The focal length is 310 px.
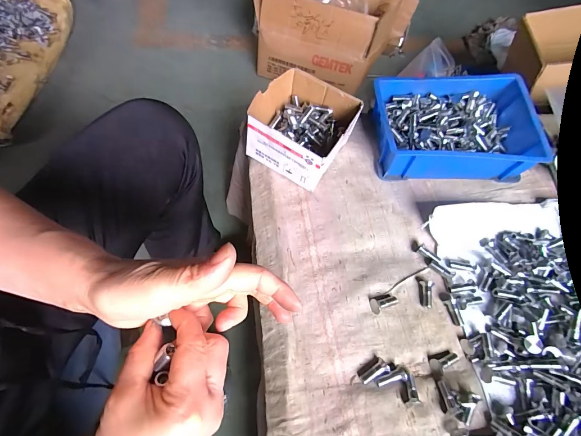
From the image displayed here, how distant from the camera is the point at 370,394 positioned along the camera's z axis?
1.200 ft

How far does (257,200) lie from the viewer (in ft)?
1.592

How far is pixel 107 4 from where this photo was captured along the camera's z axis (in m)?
1.217

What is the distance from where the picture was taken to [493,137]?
53.9 cm

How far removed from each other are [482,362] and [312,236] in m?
0.271

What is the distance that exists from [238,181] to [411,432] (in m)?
0.520

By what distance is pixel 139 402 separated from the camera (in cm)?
18.9

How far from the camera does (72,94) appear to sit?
38.26 inches

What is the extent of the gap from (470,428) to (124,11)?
5.234ft

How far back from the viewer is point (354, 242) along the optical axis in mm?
465

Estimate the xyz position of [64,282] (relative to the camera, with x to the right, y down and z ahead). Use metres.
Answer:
(-0.142, 0.041, 0.197)

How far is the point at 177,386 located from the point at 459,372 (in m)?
0.362

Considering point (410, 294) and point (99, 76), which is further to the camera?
point (99, 76)

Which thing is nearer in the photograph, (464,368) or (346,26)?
(464,368)

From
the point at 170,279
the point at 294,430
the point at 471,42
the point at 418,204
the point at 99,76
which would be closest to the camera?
the point at 170,279

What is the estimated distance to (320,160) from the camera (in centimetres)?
43.2

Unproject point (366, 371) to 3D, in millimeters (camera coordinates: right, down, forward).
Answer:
(91, 184, 376)

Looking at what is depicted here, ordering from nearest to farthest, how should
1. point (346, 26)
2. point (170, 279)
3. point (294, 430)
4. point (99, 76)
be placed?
point (170, 279)
point (294, 430)
point (346, 26)
point (99, 76)

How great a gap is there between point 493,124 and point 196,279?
1.920 feet

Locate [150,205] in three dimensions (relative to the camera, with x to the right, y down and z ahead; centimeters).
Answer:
(-17.2, -1.5, 38.4)

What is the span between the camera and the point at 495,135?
0.542m

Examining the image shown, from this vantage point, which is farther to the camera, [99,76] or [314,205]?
[99,76]

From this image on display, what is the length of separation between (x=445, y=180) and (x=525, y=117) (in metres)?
0.172
